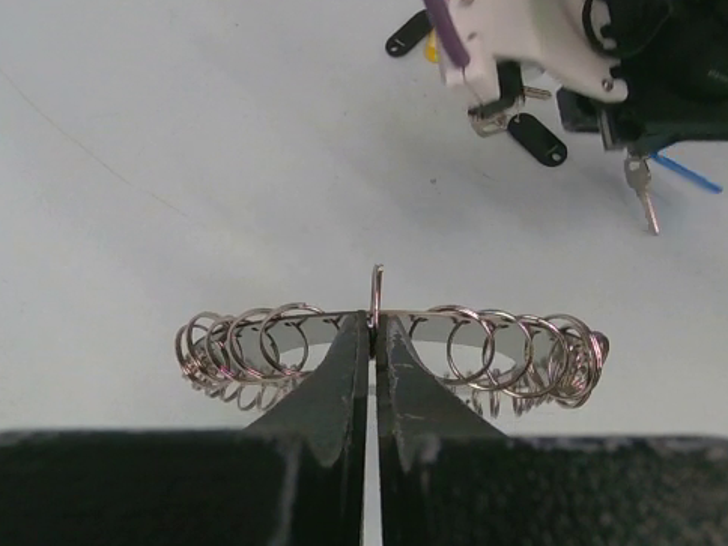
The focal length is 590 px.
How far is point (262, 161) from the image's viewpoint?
16.62 inches

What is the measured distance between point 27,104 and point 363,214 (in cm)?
28.9

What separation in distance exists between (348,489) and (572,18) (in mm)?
224

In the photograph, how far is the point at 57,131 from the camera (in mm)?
453

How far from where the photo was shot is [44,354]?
0.39 m

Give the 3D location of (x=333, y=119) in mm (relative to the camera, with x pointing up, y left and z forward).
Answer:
(112, 22, 428)

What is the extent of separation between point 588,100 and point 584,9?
0.136 feet

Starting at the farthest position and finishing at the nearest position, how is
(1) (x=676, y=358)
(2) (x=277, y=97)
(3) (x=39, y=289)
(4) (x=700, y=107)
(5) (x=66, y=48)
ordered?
(5) (x=66, y=48)
(2) (x=277, y=97)
(3) (x=39, y=289)
(1) (x=676, y=358)
(4) (x=700, y=107)

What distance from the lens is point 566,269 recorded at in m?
0.37

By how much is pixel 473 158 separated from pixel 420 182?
41mm

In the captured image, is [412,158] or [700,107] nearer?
[700,107]

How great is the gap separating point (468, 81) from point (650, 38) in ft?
0.23

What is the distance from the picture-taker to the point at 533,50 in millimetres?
213

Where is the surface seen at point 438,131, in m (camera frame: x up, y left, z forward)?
(0.101, -0.053, 0.414)

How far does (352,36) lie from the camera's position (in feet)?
1.48

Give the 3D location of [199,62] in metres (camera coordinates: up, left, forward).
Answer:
(0.166, 0.130, 0.461)

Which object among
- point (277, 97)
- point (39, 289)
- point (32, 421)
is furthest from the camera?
point (277, 97)

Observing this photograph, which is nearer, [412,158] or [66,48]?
[412,158]

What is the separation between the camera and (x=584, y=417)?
13.30 inches

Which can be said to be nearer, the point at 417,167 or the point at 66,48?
the point at 417,167

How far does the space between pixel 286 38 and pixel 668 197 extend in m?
0.31

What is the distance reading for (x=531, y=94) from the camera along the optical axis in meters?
0.41

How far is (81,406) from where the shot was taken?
0.37m
